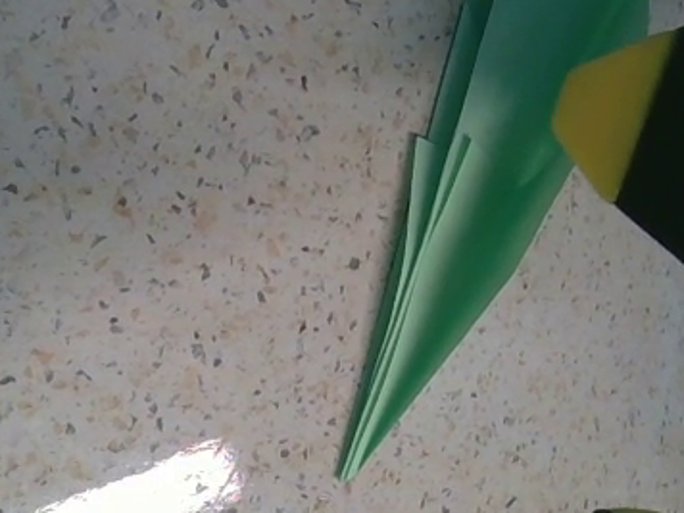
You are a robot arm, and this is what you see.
The point at (617, 308) has a depth from the camera of 11.5 in.
The point at (97, 310) has a depth from the camera of 5.9 in.
The point at (145, 216) has a depth from the camera of 6.2 in.
The point at (145, 225) has a depth from the camera of 6.2 in.
